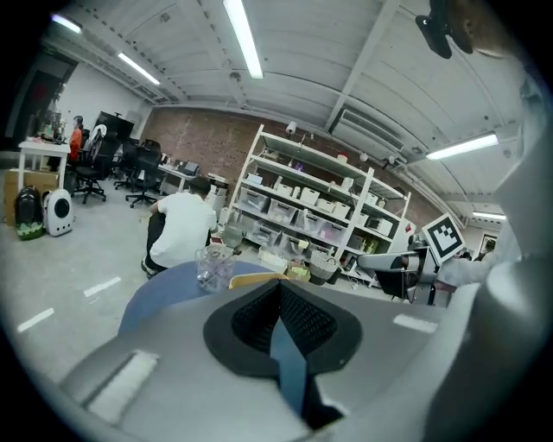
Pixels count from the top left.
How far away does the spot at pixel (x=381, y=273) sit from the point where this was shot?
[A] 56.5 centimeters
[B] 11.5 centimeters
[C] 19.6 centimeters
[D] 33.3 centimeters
C
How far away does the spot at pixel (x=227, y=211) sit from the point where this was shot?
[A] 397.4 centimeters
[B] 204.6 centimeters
B
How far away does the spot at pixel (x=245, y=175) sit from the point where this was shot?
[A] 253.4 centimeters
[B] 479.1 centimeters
A
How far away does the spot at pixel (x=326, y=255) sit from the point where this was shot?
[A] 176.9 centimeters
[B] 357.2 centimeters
A
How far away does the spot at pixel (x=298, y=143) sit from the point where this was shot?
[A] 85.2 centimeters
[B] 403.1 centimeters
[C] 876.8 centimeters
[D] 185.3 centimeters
D
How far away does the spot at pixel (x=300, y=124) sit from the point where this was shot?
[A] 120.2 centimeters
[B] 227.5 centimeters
B
